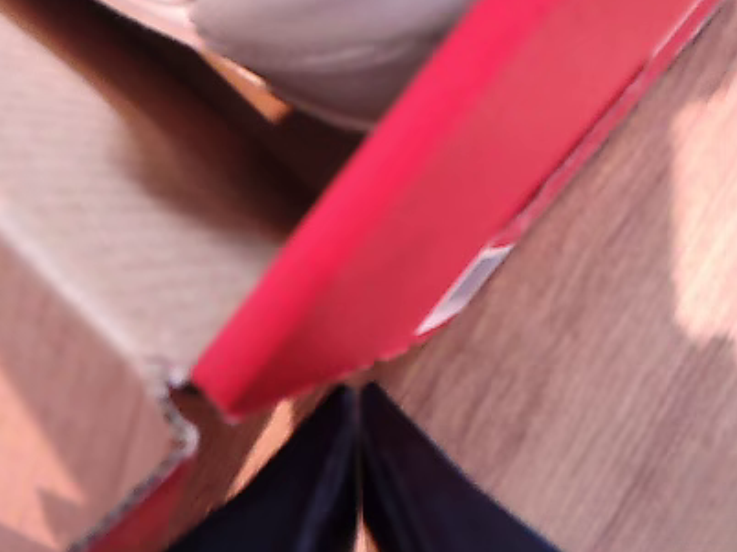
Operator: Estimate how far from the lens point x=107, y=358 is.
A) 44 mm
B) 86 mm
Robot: B
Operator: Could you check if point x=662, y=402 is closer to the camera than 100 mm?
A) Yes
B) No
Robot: B
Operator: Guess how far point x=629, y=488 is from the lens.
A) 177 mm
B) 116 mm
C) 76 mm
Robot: A
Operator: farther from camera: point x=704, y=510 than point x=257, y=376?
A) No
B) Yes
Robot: B
